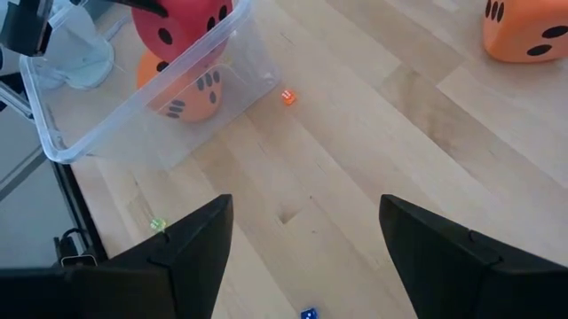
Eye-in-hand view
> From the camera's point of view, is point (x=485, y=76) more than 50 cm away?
No.
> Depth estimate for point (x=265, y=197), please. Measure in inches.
That's 13.9 in.
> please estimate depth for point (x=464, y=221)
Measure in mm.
284 mm, roughly.
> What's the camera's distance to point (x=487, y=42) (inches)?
Point (x=487, y=42) sits about 12.0 in away.
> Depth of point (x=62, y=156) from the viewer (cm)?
Estimated at 26.0 cm.
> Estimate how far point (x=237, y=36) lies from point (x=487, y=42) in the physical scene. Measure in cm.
Approximately 26.3 cm.
